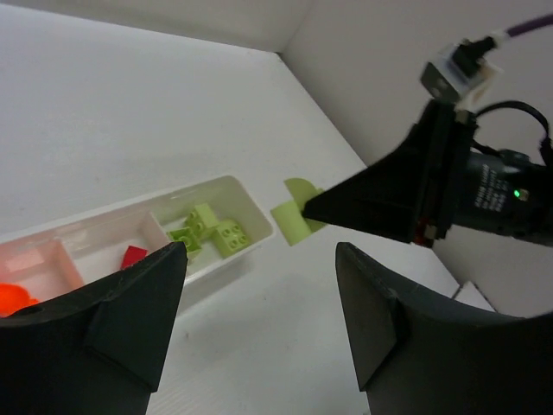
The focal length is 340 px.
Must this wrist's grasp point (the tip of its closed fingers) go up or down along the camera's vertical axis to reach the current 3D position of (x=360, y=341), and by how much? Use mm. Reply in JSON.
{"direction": "down", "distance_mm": 26}

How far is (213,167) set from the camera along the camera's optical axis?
49.5 cm

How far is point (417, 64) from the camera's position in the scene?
687mm

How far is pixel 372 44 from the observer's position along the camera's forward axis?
29.13 inches

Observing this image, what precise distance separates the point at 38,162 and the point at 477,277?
30.82 inches

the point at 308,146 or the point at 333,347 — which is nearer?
the point at 333,347

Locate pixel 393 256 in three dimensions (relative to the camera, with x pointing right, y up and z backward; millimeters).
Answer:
(211, -80, -618)

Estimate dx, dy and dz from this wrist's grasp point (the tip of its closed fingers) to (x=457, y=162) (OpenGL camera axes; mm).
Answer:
(125, 50, -75)

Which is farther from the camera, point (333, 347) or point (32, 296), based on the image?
point (333, 347)

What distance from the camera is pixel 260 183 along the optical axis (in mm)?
531

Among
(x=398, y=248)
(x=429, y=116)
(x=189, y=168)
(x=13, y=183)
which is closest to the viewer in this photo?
(x=429, y=116)

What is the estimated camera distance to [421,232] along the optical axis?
238mm

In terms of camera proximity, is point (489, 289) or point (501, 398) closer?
point (501, 398)

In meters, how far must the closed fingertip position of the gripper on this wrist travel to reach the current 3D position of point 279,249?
0.324

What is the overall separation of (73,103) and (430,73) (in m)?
0.414

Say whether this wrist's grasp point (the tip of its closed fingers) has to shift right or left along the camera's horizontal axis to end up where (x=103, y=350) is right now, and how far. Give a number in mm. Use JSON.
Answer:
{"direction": "left", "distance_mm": 35}

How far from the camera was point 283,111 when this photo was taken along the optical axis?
0.704 metres

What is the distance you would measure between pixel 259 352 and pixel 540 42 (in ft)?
2.141

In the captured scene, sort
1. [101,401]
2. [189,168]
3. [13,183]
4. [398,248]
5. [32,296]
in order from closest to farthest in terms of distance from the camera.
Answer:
[101,401] → [32,296] → [13,183] → [189,168] → [398,248]

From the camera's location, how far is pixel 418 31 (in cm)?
67.2

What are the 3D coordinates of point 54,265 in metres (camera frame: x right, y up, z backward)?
(-0.202, -0.048, -0.301)

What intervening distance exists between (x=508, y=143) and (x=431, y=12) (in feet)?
0.961

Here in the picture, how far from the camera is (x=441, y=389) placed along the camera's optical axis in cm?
6.3

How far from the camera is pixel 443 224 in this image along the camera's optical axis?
0.748ft

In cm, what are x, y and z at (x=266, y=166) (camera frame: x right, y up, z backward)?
(-2.0, 7.7, -56.5)

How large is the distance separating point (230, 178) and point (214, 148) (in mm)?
123

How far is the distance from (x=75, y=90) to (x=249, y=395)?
42.8 cm
